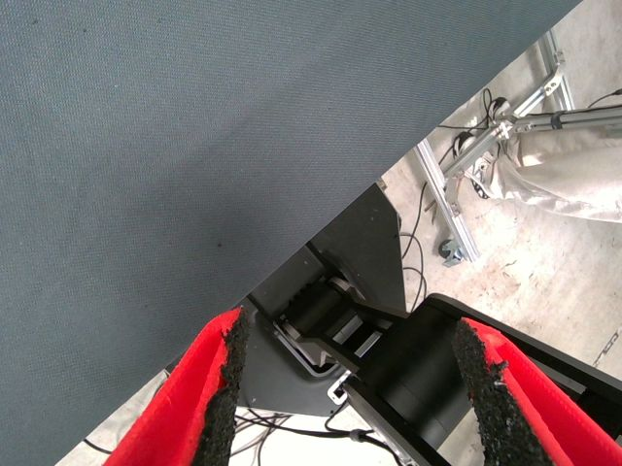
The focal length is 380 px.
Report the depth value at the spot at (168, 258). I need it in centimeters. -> 15.6cm.
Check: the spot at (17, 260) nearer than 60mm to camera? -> Nope.
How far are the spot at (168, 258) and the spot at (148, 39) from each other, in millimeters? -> 85mm.
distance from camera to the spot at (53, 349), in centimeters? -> 14.3cm.
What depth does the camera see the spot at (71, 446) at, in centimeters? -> 15.1cm.
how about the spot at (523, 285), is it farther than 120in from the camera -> Nope.
